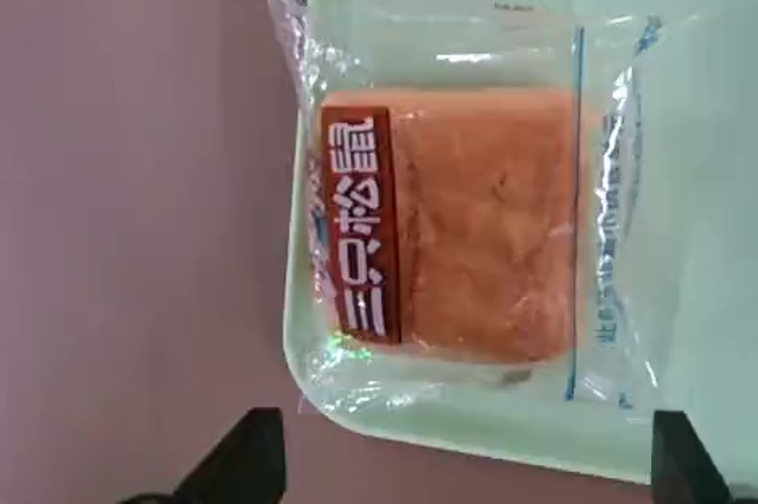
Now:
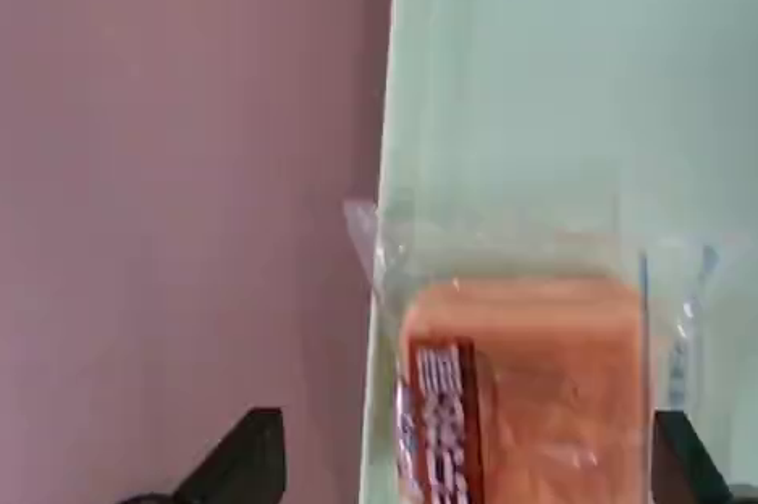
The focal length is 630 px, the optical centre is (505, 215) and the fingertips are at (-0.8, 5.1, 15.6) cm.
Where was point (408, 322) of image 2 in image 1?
[323, 96]
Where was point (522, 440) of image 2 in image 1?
[444, 237]
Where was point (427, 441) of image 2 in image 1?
[339, 228]
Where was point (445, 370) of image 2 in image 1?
[358, 143]
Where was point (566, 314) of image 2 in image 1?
[494, 93]
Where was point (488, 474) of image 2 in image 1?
[406, 273]
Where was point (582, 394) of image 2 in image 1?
[509, 185]
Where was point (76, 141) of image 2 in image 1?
out of view
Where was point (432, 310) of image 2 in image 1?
[349, 85]
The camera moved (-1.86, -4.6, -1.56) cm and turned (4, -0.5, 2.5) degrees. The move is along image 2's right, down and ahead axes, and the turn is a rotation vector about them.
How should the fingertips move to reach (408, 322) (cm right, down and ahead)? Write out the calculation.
Match in image 1: (323, 96)
Lens distortion: small
Without the rotation = (323, 96) rotated by (-4, 0.5, -2.5) degrees = (327, 149)
Shift in y = 149 - 322 = -173 px
Pixels from centre = 149 - 215 = -66 px
Depth = (focal length * move down - pixels from centre * move ahead) / shift = (630 * (-4.6) - (-66) * (-1.56)) / (-173) = (-2898 - 102.96) / (-173) = -3000.96 / (-173) = 17.3 cm
Right of the camera = (x - centre x) * depth / focal length = (408 - 505) * 17.3 / 630 = -2.7 cm
Down from the camera = (y - centre y) * depth / focal length = (322 - 215) * 17.3 / 630 = 2.9 cm
Offset = (right, down, depth) - fingertips = (-2.7, 2.9, 17.3) - (-0.8, 5.1, 15.6) = (-1.9, -2.2, 1.7) cm
Between the fingers? no
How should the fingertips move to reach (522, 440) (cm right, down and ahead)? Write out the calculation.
Match in image 1: (444, 237)
Lens distortion: small
Without the rotation = (444, 237) rotated by (-4, 0.5, -2.5) degrees = (451, 284)
Shift in y = 284 - 440 = -156 px
Pixels from centre = 284 - 215 = 69 px
Depth = (focal length * move down - pixels from centre * move ahead) / shift = (630 * (-4.6) - 69 * (-1.56)) / (-156) = (-2898 - (-107.64)) / (-156) = -2790.36 / (-156) = 17.9 cm
Right of the camera = (x - centre x) * depth / focal length = (522 - 505) * 17.9 / 630 = 0.5 cm
Down from the camera = (y - centre y) * depth / focal length = (440 - 215) * 17.9 / 630 = 6.4 cm
Offset = (right, down, depth) - fingertips = (0.5, 6.4, 17.9) - (-0.8, 5.1, 15.6) = (1.3, 1.3, 2.3) cm
Between the fingers? no
